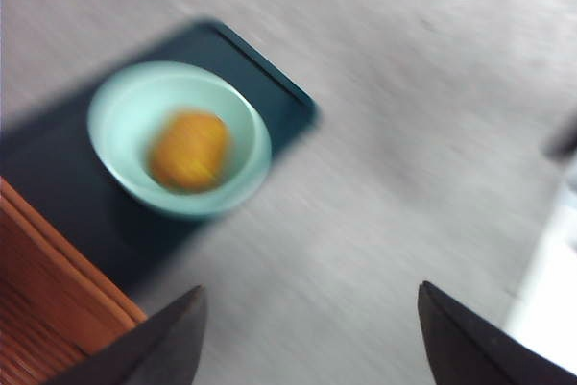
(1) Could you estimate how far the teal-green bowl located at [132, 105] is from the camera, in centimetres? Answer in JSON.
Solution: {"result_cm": 34.6}
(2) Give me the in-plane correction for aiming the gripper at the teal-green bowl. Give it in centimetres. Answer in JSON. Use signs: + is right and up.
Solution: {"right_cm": -14.4, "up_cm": 1.4}
